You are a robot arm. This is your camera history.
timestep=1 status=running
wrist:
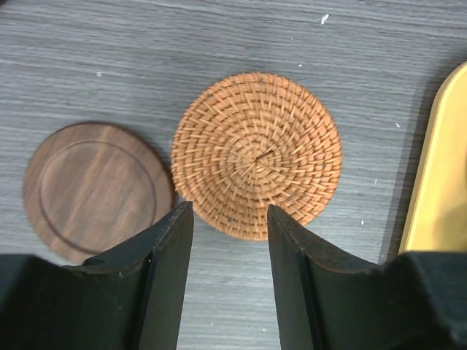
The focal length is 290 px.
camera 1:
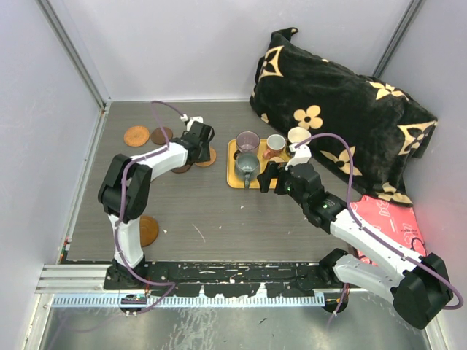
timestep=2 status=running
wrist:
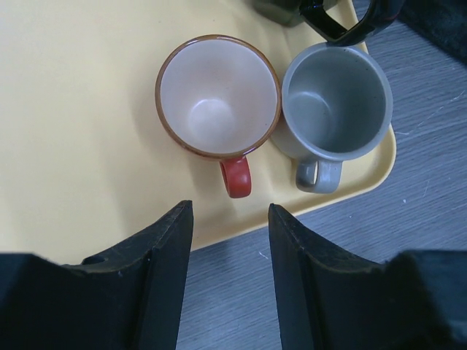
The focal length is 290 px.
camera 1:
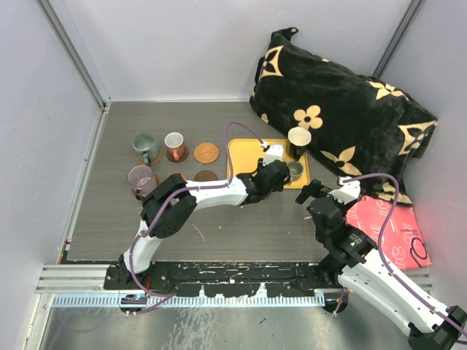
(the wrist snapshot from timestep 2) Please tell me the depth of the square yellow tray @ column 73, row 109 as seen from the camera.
184 mm
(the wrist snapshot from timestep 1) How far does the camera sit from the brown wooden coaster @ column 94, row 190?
169 mm
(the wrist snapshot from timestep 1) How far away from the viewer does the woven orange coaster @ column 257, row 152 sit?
166 mm
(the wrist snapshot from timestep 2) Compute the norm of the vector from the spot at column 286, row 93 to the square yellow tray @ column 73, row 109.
136 mm
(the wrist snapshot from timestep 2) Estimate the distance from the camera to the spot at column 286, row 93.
152 mm
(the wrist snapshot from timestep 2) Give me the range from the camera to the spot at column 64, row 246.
178 mm
